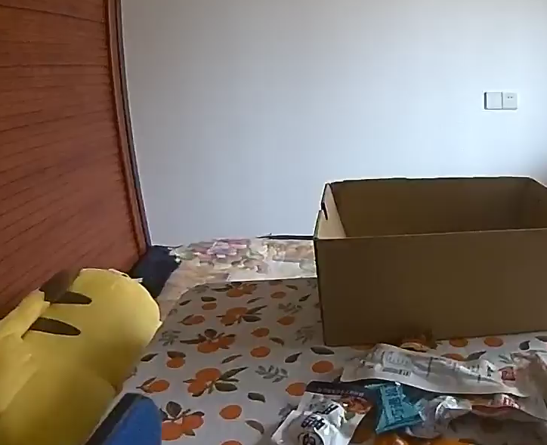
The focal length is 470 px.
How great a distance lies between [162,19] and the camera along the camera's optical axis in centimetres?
215.4

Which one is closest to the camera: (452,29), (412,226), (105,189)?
(412,226)

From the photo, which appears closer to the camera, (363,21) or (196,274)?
(196,274)

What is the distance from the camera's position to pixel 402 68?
2071 millimetres

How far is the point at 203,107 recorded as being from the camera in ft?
7.422

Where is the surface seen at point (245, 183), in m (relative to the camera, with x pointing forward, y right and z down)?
(2.348, -0.141, -0.195)

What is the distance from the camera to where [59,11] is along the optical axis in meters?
0.940

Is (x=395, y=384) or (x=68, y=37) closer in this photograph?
(x=395, y=384)

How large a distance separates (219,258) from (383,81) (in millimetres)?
1244

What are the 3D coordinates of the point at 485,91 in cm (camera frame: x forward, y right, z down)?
(203.5, 100.4, -66.1)

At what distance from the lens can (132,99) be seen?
229.6 centimetres

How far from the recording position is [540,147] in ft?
6.755

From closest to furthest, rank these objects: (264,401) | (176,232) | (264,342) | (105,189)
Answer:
(264,401), (264,342), (105,189), (176,232)

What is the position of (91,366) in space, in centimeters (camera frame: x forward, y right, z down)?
(64.5, -28.4, 20.7)

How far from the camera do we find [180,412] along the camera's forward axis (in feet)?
1.297

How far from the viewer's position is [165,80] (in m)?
2.247

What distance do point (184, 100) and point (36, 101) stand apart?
1424 mm

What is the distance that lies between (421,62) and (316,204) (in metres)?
0.872

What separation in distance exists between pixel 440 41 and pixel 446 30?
6.6 centimetres

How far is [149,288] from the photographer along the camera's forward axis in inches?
45.25

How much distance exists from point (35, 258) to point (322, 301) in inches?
26.80

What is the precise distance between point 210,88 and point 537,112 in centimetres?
163.4

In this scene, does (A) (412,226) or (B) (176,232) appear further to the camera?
(B) (176,232)
